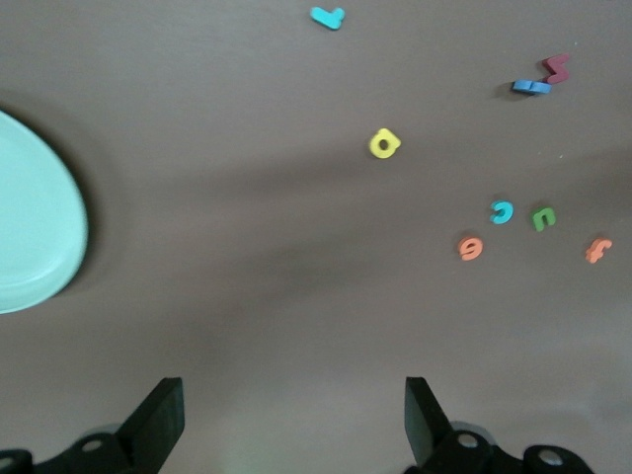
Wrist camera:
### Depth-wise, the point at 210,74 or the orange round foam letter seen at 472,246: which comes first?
the point at 210,74

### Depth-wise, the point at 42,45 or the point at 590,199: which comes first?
the point at 42,45

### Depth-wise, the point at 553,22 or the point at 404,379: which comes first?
the point at 553,22

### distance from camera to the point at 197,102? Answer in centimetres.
approx. 33.7 centimetres

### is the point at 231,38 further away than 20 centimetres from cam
yes

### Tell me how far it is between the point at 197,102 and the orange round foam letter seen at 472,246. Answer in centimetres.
approx. 32.1 centimetres

